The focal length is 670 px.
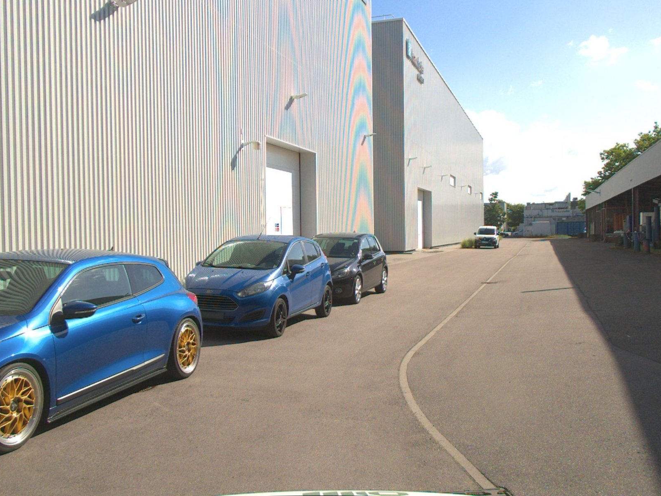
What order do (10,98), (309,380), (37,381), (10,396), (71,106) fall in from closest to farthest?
(10,396)
(37,381)
(309,380)
(10,98)
(71,106)

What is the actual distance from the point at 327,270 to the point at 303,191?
46.7ft

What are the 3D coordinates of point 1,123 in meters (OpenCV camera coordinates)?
(-5.43, -1.96, 10.92)

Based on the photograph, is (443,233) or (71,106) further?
(443,233)

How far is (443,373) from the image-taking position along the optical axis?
749 centimetres

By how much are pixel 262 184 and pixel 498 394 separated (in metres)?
15.6

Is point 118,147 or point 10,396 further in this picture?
point 118,147

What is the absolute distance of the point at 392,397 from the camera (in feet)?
21.2

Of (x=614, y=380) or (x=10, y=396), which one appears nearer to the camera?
(x=10, y=396)

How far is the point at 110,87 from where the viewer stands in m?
13.7

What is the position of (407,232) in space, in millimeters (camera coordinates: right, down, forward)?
(5101, -1001, 44222)

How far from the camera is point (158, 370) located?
6.76 meters

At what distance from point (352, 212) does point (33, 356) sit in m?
26.6

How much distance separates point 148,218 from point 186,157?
7.60 ft

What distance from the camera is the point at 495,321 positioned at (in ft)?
37.7

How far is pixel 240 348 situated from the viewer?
9.03 meters

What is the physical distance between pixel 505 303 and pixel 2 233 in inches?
391

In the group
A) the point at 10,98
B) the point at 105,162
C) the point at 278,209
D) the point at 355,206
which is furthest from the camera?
the point at 355,206

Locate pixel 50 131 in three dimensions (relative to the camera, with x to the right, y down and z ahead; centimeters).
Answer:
(-508, -202, 1199)

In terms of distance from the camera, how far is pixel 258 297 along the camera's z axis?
9642 mm

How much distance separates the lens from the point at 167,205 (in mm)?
15756

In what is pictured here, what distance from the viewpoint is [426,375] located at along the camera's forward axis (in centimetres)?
751

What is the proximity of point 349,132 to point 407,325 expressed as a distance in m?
20.6
